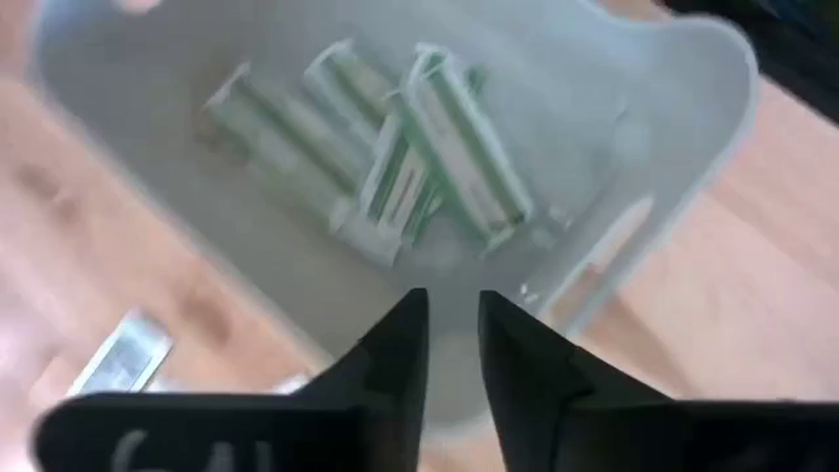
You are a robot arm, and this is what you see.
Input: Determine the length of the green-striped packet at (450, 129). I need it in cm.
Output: In the real world, the longest dimension of the green-striped packet at (450, 129) is about 8.9 centimeters.
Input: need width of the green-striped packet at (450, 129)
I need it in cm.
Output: A grasp on the green-striped packet at (450, 129) requires a jaw opening of about 3.3 centimeters.
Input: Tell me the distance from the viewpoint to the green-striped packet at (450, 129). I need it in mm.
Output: The z-distance from the camera to the green-striped packet at (450, 129) is 191 millimeters.
